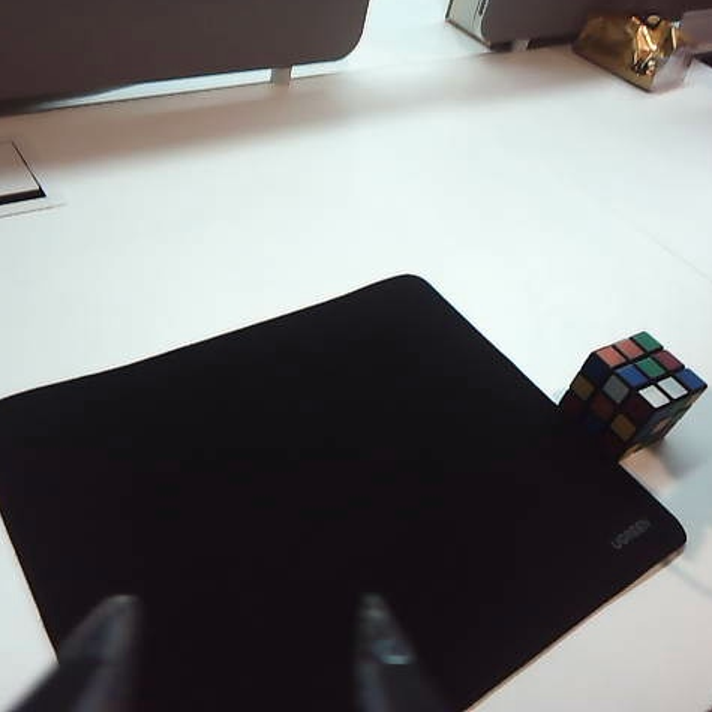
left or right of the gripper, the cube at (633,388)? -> Right, as far as I can tell.
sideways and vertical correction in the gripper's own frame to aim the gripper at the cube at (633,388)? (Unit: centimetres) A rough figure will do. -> The gripper should go 22 cm right and 16 cm down.
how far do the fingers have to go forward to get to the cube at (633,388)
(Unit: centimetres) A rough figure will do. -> 32 cm in the pointing direction.
